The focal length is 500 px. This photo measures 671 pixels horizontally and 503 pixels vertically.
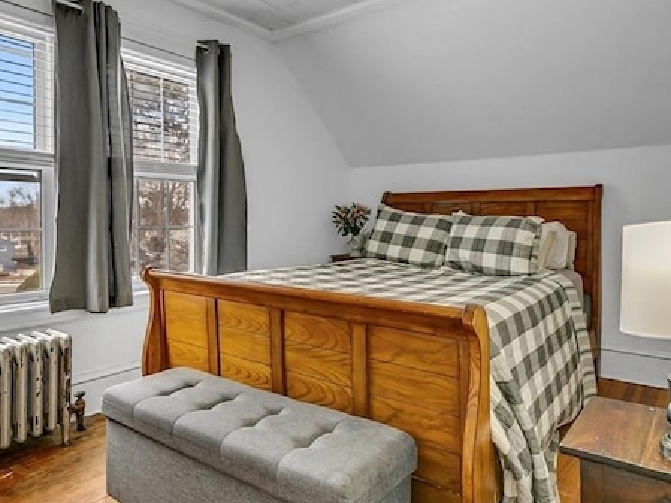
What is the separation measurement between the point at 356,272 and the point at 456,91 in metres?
1.49

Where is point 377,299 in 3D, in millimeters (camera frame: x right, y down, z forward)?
(137, 156, 1669)

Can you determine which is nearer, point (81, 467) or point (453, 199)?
point (81, 467)

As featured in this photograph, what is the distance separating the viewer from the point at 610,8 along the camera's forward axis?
2656 millimetres

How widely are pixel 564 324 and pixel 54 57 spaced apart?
9.57 feet

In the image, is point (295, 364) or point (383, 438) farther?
point (295, 364)

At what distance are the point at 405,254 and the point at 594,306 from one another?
4.12 feet

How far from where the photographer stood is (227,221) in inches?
129

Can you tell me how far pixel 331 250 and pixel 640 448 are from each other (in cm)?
337

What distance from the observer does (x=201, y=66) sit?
3.15 metres

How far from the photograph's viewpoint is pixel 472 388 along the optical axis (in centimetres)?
149

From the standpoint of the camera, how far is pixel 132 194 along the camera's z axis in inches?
110

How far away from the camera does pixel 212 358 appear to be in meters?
2.26

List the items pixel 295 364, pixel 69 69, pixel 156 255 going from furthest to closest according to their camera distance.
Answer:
pixel 156 255
pixel 69 69
pixel 295 364

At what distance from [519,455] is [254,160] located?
2675mm

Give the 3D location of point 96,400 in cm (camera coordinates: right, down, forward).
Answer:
(-133, 83, 279)

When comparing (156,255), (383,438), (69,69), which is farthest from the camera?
(156,255)

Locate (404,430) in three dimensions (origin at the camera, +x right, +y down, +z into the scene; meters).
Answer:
(0.22, 0.59, 1.68)

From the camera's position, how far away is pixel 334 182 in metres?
4.37

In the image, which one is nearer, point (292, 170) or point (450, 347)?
point (450, 347)

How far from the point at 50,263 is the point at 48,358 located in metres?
0.54

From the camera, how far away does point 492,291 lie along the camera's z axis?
7.65 feet

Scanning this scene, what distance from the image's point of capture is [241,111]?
11.5 ft
